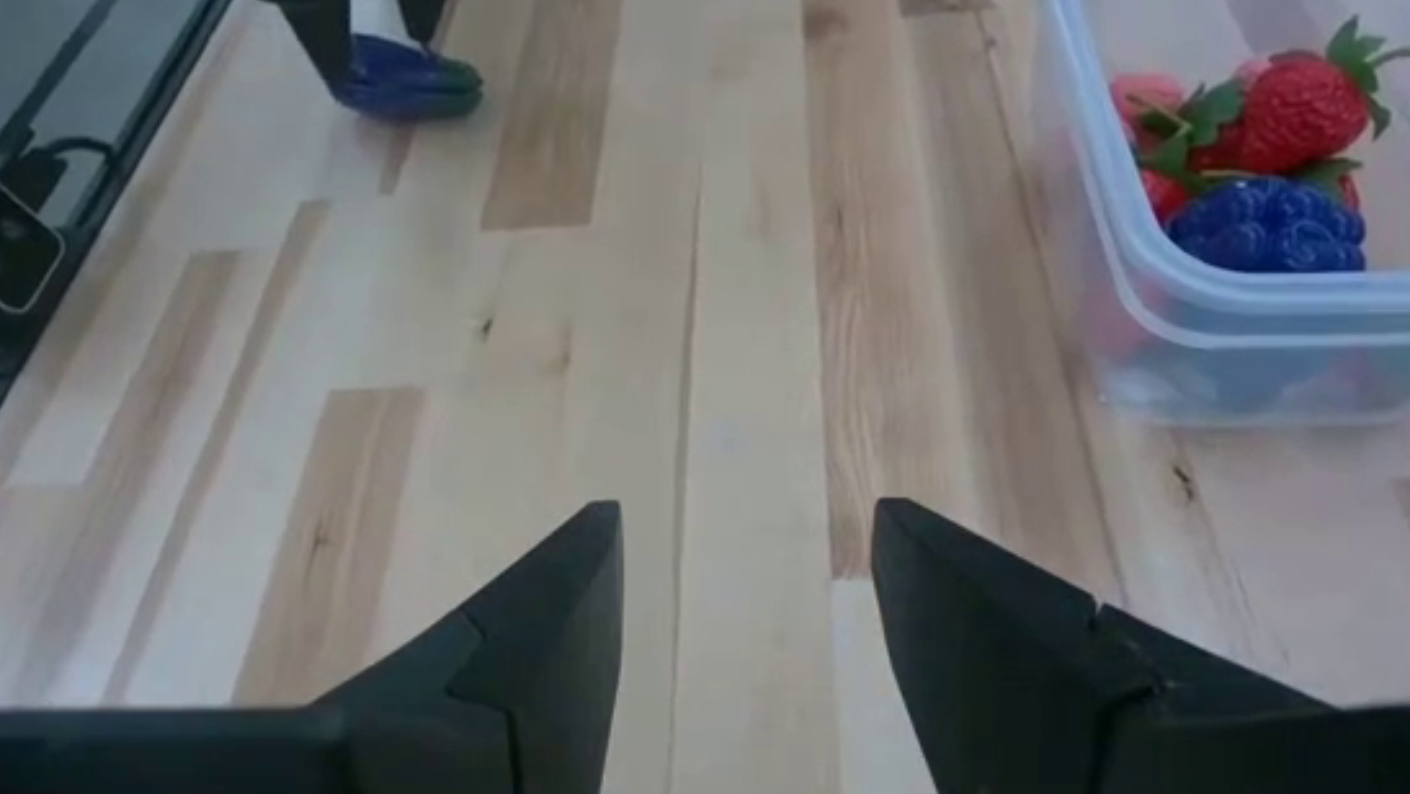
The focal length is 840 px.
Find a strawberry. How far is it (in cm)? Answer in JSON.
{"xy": [1313, 109], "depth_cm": 24.3}
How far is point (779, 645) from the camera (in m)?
0.23
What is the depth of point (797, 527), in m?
0.25
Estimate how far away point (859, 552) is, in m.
0.24
